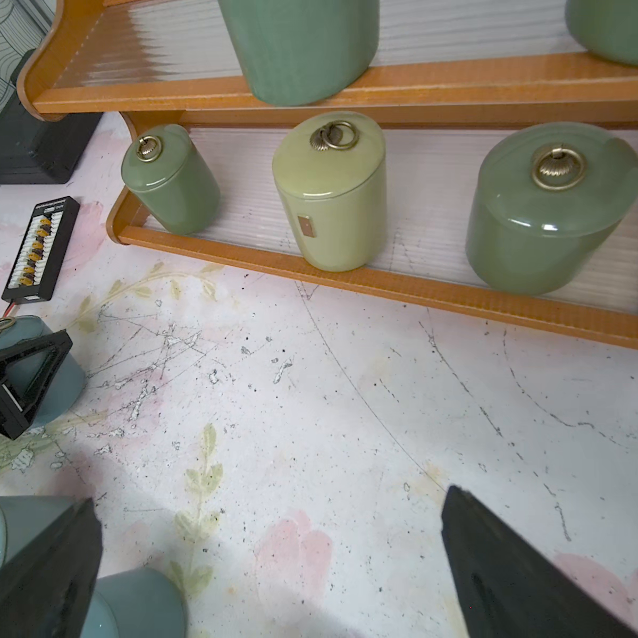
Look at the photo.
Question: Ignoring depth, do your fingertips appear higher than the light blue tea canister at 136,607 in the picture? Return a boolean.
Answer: True.

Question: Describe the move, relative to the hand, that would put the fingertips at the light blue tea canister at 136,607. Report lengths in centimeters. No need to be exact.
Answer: It needs 9 cm to the left, 17 cm down and 6 cm forward.

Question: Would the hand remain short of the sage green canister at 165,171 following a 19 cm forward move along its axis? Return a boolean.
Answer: True

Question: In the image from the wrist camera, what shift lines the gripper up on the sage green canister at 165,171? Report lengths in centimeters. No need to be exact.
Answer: You'd go 9 cm to the left and 5 cm up.

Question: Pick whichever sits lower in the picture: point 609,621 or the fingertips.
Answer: In the picture, point 609,621 appears lower than the fingertips.

